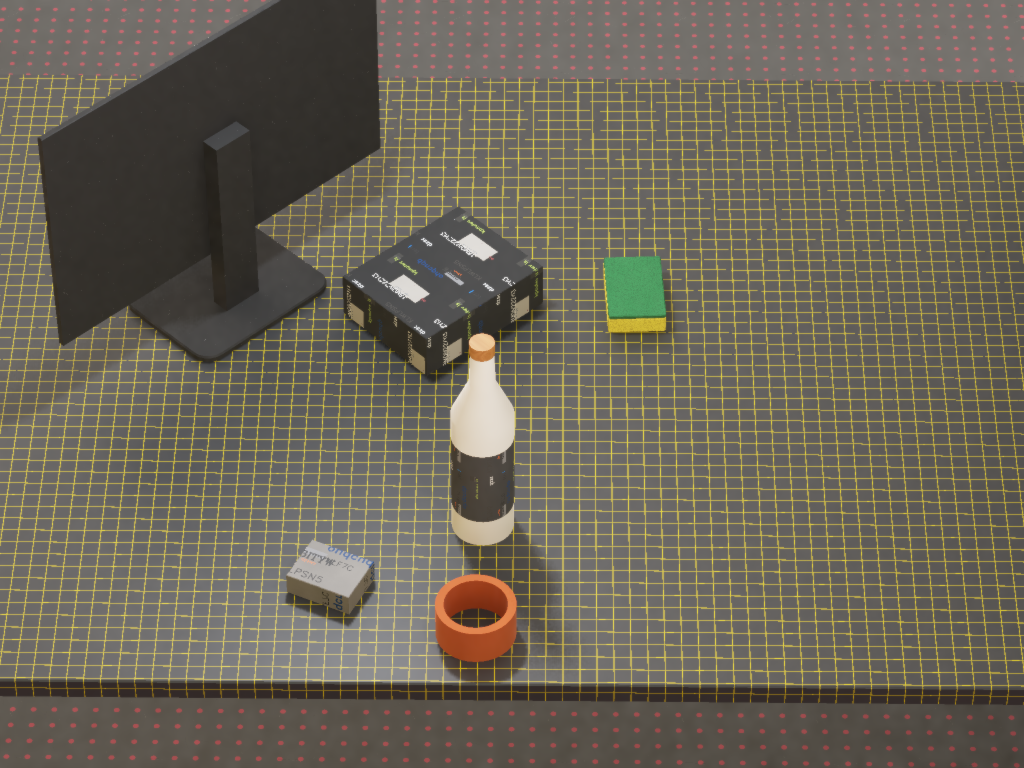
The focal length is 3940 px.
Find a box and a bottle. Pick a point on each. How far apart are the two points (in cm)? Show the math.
Box: pixel (442, 290), depth ≈ 500.6 cm
Bottle: pixel (482, 452), depth ≈ 466.2 cm
Gap in the image plane ≈ 20.7 cm
Depth gap = 500.6 - 466.2 = 34.4 cm
Distance = sqrt(gap in the image plane^2 + depth gap^2) = sqrt(20.7^2 + 34.4^2) = 40.1 cm
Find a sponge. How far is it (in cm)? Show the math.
Location: (634, 294)
Opposite edges: (605, 295), (663, 292)
Size in the image = sqrt((663 - 605)^2 + (295 - 292)^2) = 58 px
Physical size ≈ 7.5 cm
Distance = focal length * physical size / size in the image = 3940 * 7.5 / 58 = 509.5 cm
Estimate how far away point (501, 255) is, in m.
5.054
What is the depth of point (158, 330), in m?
5.040
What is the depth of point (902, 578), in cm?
473.3
